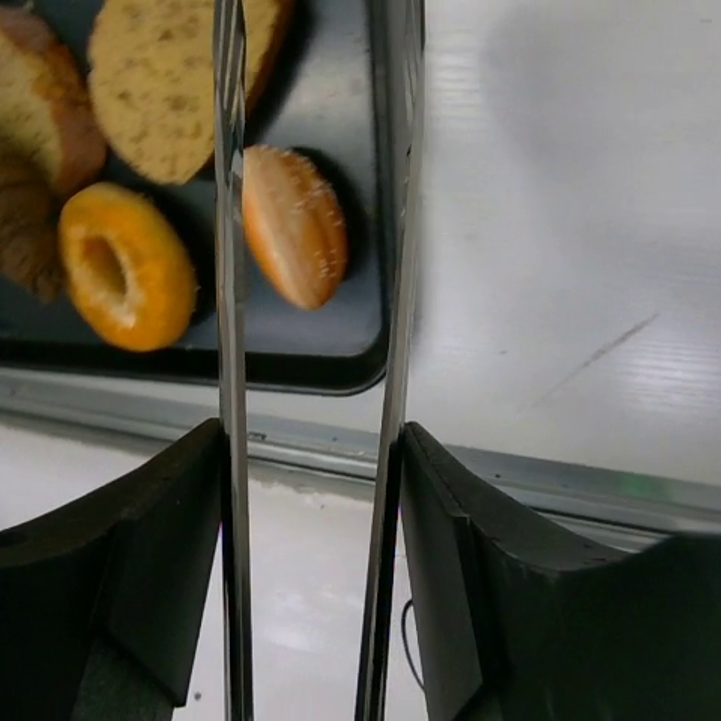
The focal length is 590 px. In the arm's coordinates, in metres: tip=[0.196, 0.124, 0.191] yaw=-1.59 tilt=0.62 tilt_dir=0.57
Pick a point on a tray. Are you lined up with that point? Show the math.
Tray: at (323, 105)
Spot straight below the gripper: (453, 277)
Error right in the picture ≈ -0.070 m
Error up in the picture ≈ 0.083 m
Picture right, in the arm's axes = (cos(yaw), sin(yaw)) = (cos(-1.59), sin(-1.59)) = (-0.019, -1.000)
Picture up, in the arm's axes = (-sin(yaw), cos(yaw)) = (1.000, -0.019)
Move = error right × picture right + error up × picture up = -0.070 × (-0.019, -1.000) + 0.083 × (1.000, -0.019) = (0.084, 0.068) m
Goal = tip + move = (0.196, 0.124) + (0.084, 0.068) = (0.280, 0.192) m
Distance to move = √(0.084² + 0.068²) = 0.108 m
Lined up (within 0.02 m)? 0.108 ≥ 0.02, so no
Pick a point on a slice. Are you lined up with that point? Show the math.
Slice: at (12, 78)
Spot straight below the gripper: (453, 277)
Error right in the picture ≈ -0.247 m
Error up in the picture ≈ 0.098 m
Picture right, in the arm's axes = (cos(yaw), sin(yaw)) = (cos(-1.59), sin(-1.59)) = (-0.019, -1.000)
Picture up, in the arm's axes = (-sin(yaw), cos(yaw)) = (1.000, -0.019)
Move = error right × picture right + error up × picture up = -0.247 × (-0.019, -1.000) + 0.098 × (1.000, -0.019) = (0.103, 0.245) m
Goal = tip + move = (0.196, 0.124) + (0.103, 0.245) = (0.299, 0.369) m
Distance to move = √(0.103² + 0.245²) = 0.266 m
Lined up (within 0.02 m)? 0.266 ≥ 0.02, so no
